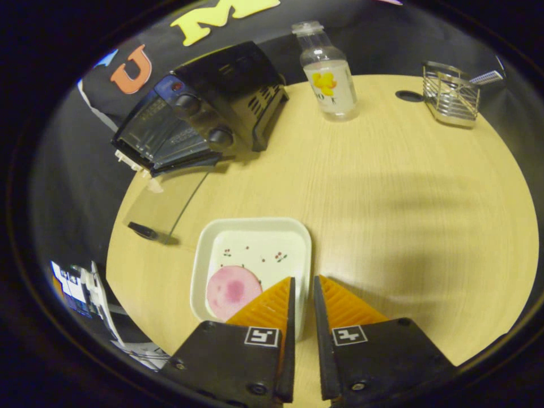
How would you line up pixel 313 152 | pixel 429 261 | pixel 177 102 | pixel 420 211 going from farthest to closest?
pixel 313 152 → pixel 177 102 → pixel 420 211 → pixel 429 261

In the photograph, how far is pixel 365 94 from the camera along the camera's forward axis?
24.0 cm

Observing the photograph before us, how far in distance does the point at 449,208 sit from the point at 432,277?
0.077 meters

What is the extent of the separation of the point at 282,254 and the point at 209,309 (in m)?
0.120

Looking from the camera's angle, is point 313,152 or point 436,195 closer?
point 436,195

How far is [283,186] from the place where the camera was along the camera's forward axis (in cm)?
21.6

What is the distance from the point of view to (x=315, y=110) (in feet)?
0.891

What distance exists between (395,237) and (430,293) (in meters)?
0.069

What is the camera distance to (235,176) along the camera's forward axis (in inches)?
10.62

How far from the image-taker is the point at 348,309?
0.083 metres

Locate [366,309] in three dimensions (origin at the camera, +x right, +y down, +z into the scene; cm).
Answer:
(5.2, 7.0, 7.8)

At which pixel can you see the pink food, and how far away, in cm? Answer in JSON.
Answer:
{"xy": [231, 290], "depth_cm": 16.8}

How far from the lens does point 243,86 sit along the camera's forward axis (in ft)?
0.705

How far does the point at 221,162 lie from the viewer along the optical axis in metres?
0.310

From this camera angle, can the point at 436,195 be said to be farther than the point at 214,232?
No

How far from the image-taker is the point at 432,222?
11.3cm

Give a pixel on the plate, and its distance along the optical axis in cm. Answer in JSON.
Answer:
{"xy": [253, 232], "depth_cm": 19.8}

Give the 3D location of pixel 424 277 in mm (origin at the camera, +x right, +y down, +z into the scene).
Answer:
(122, 69, 97)

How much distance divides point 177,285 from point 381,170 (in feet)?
1.069
